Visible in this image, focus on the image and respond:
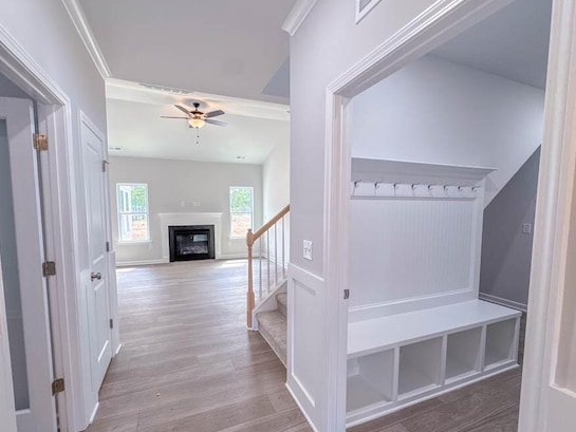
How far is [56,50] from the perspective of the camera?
1.45 meters

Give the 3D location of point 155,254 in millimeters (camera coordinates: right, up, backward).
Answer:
(-3310, -968, -6720)

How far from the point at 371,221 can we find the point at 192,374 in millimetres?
1922

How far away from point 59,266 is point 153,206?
5657mm

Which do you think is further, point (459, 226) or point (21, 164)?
point (459, 226)

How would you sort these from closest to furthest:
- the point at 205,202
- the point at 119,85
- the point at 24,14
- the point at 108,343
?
the point at 24,14 < the point at 108,343 < the point at 119,85 < the point at 205,202

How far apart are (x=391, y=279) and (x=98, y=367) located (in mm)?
2357

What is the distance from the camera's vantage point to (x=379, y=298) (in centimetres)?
225

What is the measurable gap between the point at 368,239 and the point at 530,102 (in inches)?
78.0

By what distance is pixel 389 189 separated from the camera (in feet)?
7.28

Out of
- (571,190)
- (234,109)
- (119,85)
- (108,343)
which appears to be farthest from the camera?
(234,109)

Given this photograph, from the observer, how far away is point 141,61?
2255 millimetres

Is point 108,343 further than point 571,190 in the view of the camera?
Yes

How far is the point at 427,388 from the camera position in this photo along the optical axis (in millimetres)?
1977

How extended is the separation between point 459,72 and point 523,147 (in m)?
0.98

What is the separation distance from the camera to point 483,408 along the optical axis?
6.15 feet

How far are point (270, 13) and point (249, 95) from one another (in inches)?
49.2

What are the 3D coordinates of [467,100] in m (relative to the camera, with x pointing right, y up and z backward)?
(1.48, 0.94, -2.38)

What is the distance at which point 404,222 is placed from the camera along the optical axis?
2300 mm

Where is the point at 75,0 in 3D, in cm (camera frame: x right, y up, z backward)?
(-119, 120, -156)

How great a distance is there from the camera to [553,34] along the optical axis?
67 centimetres

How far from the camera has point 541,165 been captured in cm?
67

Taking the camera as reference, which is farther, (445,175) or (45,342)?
(445,175)
